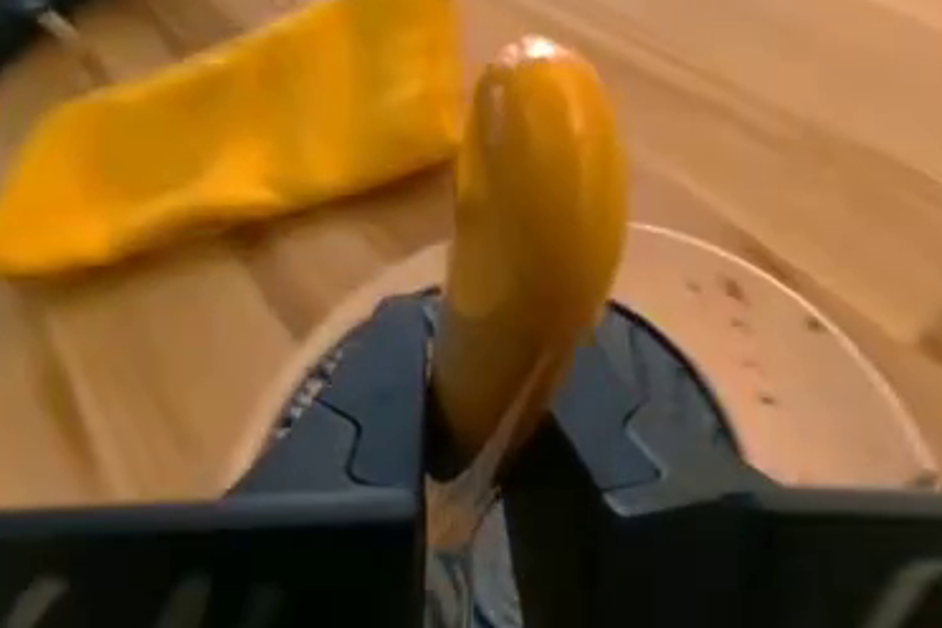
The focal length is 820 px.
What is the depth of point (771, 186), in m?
0.25
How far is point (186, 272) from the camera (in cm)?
34.4
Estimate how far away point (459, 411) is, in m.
0.08
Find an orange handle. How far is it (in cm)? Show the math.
Pixel: (538, 244)
Opposite edges: (455, 246), (616, 266)
Size in pixels = √((616 − 455)² + (266 − 246)²) = 162 px
Physical size ≈ 1.3 cm
Distance from the camera = focal length × physical size / size in pixels = 820 × 1.3 / 162 = 6.6 cm
